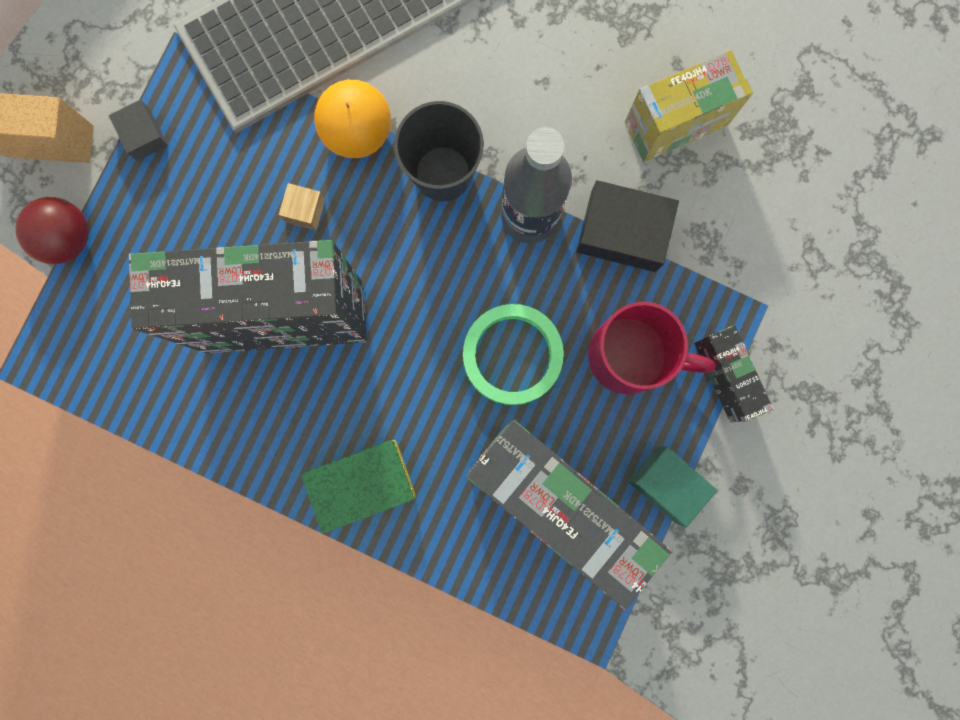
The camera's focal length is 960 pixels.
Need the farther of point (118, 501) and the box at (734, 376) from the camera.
point (118, 501)
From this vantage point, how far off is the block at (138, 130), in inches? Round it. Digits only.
38
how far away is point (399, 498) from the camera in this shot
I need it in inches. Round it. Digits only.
37
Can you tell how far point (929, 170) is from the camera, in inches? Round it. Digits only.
39
